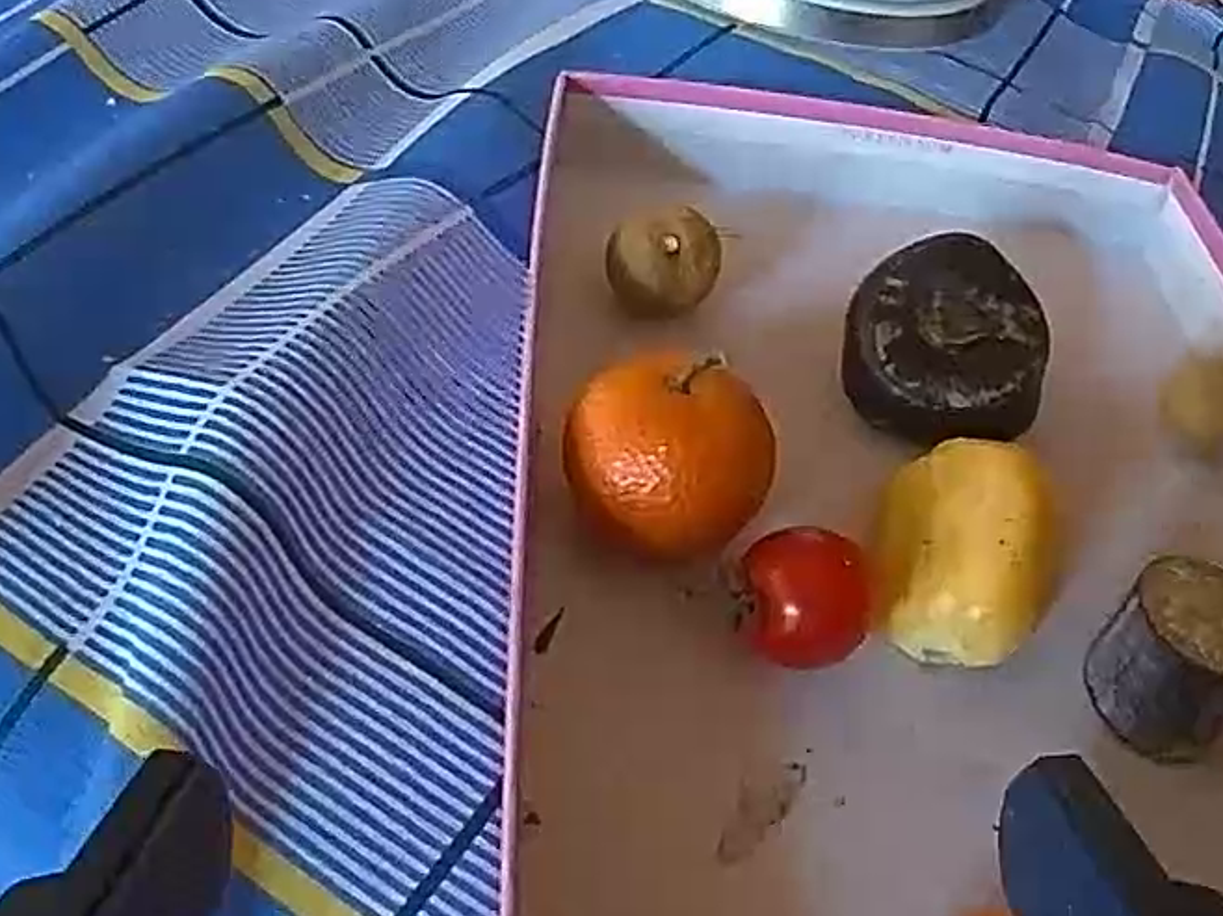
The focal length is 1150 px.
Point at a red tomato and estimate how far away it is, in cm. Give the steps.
Pixel: (803, 597)
Opposite edges: (805, 526), (805, 669)
Span in the image = 669 − 526 = 143 px
Actual span ≈ 2.5 cm
Distance = focal length × actual span / span in the image = 1150 × 2.5 / 143 = 20.1 cm
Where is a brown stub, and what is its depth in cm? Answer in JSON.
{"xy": [1181, 656], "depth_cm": 18.7}
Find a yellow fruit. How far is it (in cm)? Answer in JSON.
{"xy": [967, 550], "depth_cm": 20.2}
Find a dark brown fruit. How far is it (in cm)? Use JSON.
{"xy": [948, 337], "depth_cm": 24.1}
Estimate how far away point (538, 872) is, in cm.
17.6
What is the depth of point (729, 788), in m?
0.190
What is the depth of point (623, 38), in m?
0.365
